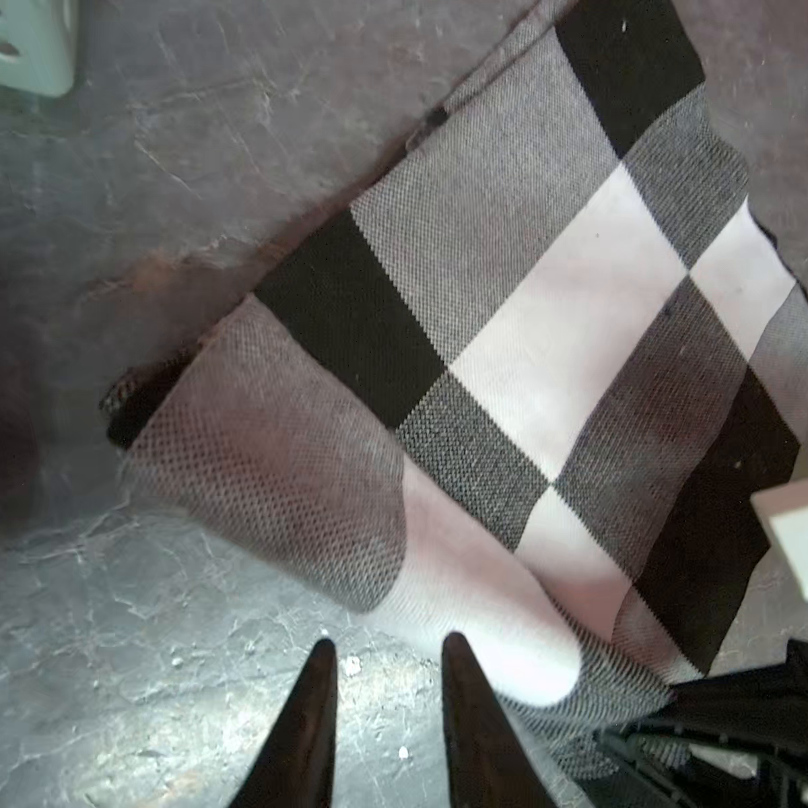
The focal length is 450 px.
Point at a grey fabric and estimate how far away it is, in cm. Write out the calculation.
Location: (464, 214)
Edge pixels: (439, 129), (545, 249)
Size in the image = sqrt((545 - 439)^2 + (249 - 129)^2) = 160 px
True size: about 7.6 cm
Distance = focal length * true size / size in the image = 450 * 7.6 / 160 = 21.4 cm
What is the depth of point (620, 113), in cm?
26.3
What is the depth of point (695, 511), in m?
0.271
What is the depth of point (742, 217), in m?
0.311
